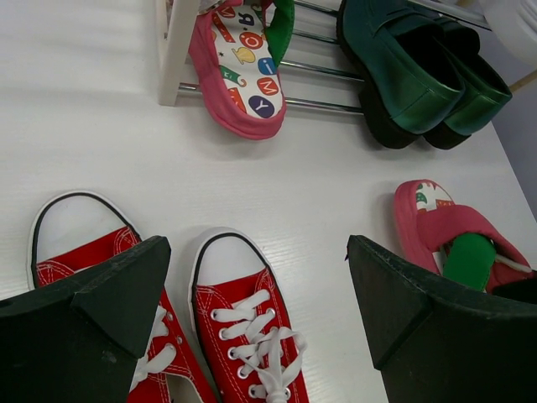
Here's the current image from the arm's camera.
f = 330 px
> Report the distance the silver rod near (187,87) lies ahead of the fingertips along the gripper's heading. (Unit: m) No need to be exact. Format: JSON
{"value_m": 0.24}
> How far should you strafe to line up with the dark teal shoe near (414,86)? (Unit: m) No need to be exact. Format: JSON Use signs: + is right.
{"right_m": 0.17}
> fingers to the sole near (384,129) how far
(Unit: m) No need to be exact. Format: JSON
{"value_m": 0.33}
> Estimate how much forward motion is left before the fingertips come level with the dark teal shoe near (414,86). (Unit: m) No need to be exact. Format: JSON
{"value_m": 0.26}
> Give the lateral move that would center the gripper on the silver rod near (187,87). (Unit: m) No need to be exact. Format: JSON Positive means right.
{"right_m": -0.08}
